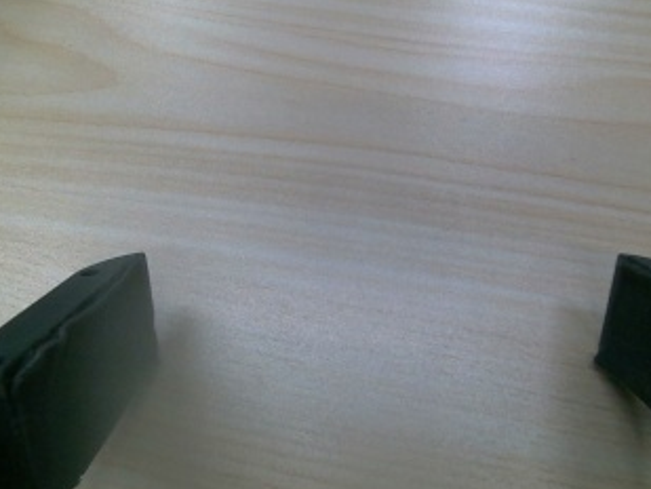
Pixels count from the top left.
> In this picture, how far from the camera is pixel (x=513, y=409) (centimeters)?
9.2
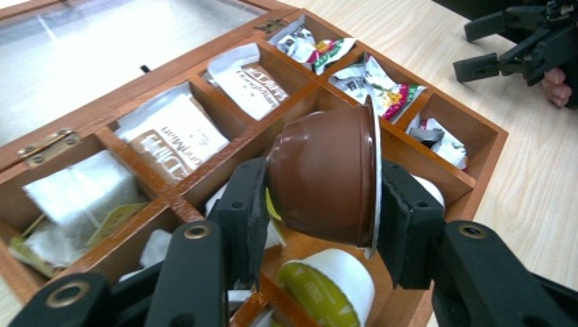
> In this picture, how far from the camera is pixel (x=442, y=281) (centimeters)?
7.0
